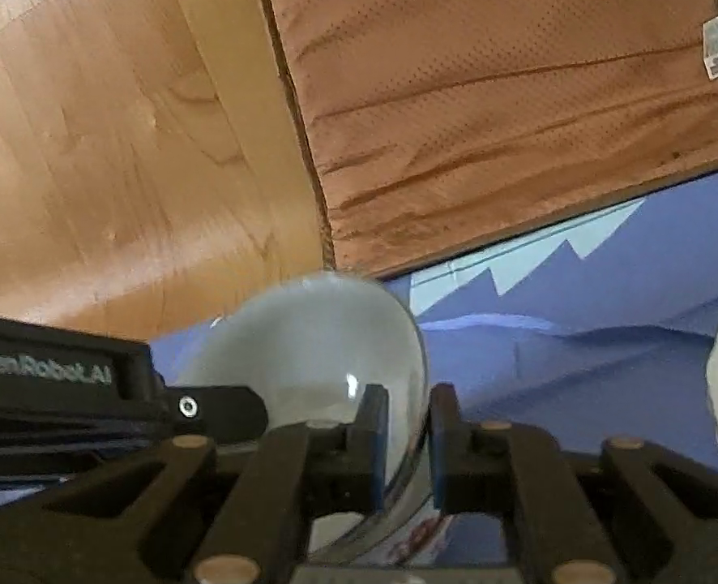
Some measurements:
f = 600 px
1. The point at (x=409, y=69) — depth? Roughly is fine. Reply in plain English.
Approximately 0.43 m.
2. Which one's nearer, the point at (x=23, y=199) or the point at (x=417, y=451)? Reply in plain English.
The point at (x=417, y=451) is nearer the lens.
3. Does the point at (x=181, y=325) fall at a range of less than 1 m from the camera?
yes
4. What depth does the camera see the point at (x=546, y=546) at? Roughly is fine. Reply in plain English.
I'd say 0.06 m.
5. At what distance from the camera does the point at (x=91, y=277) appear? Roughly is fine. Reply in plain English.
I'd estimate 0.53 m.
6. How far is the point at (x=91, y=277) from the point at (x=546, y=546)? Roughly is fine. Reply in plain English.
Best guess: 0.55 m.
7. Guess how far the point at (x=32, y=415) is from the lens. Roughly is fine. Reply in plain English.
0.10 m or so.
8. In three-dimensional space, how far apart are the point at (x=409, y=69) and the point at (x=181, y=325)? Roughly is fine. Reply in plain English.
Looks like 0.28 m.
